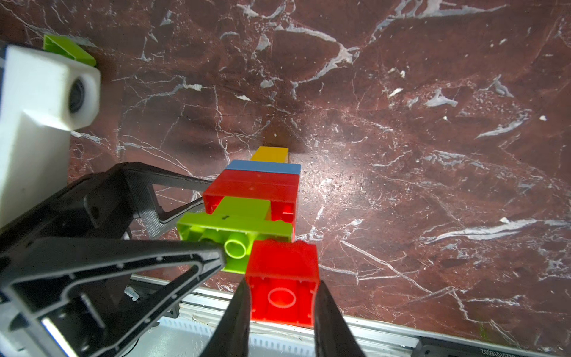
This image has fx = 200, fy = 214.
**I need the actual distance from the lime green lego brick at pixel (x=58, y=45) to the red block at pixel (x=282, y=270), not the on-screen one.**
Around 28.1 centimetres, point to point.

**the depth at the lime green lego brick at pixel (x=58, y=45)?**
It's roughly 18.9 centimetres from the lens.

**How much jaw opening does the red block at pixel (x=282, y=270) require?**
Close to 3.2 centimetres.

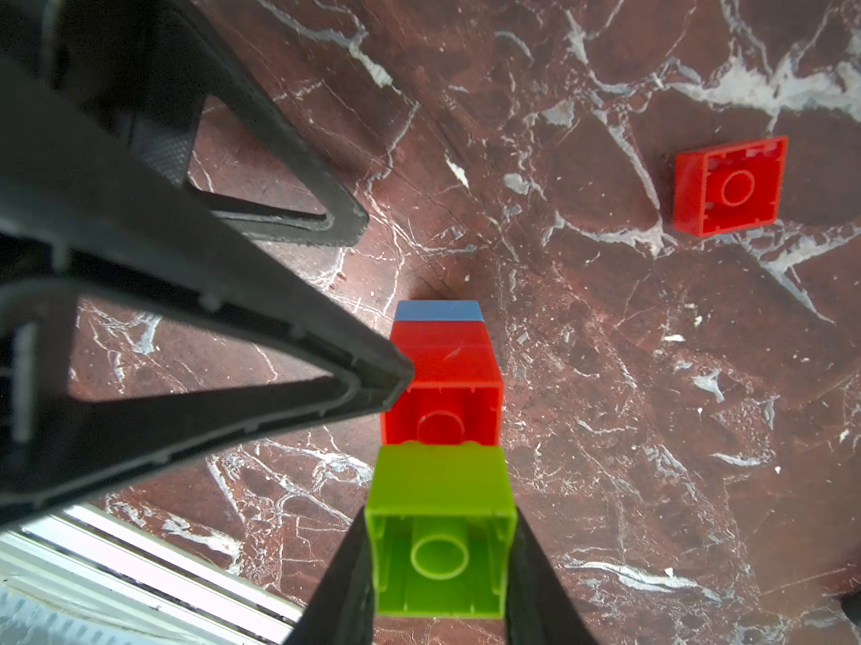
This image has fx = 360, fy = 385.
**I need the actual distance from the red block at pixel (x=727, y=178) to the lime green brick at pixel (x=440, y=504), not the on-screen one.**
Around 16.5 centimetres, point to point.

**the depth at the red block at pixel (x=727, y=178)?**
It's roughly 14.8 centimetres from the lens.

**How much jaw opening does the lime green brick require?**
Close to 3.3 centimetres.

